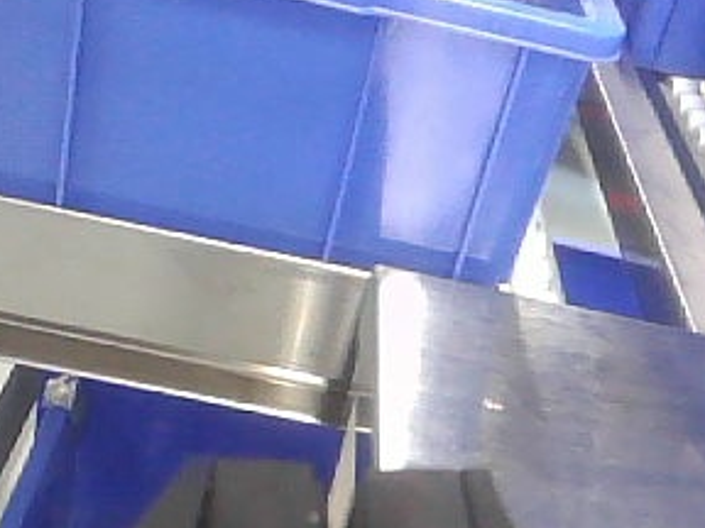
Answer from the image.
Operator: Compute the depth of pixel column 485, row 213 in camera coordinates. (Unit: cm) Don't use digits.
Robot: Fifty-nine centimetres
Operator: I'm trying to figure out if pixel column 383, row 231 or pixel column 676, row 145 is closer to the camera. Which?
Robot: Pixel column 383, row 231
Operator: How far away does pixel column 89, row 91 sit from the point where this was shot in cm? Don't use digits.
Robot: Fifty-six centimetres
